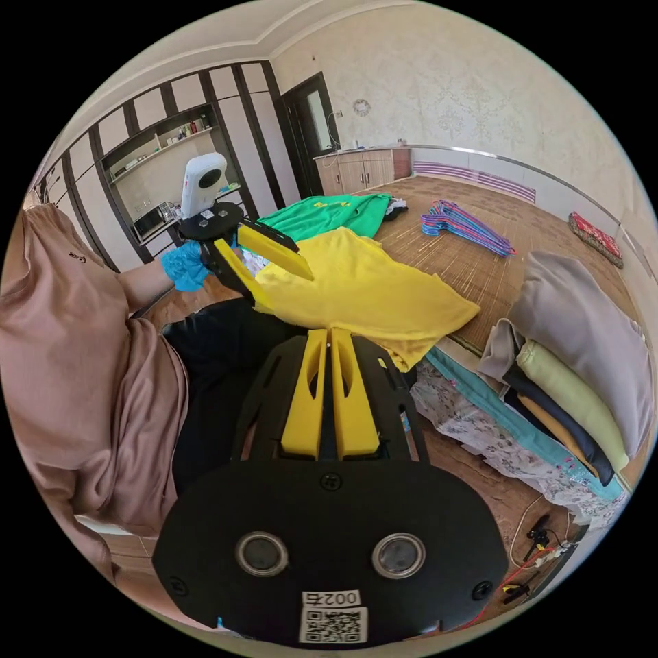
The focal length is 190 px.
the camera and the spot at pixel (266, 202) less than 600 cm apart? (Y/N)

Y

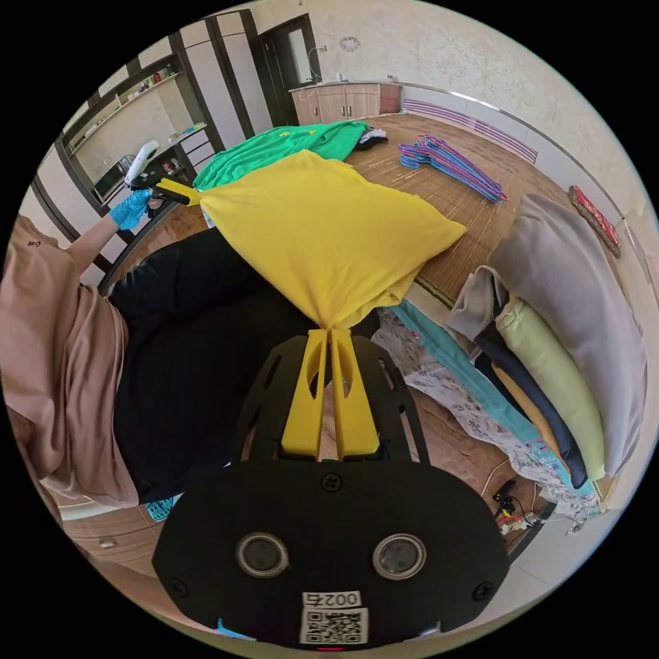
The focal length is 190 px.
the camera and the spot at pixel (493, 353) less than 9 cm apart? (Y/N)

N

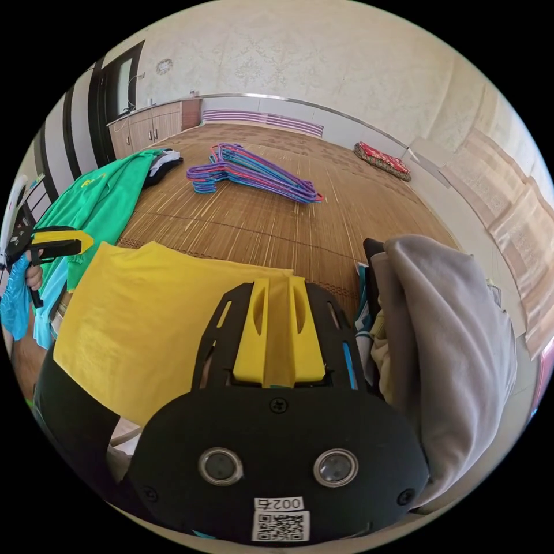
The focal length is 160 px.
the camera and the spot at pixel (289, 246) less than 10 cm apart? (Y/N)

N

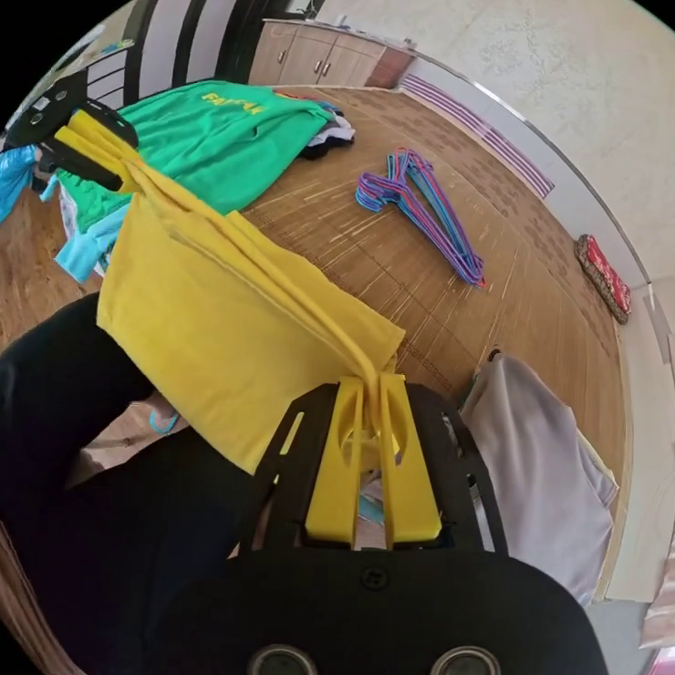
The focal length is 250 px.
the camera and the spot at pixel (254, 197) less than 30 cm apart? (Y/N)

N

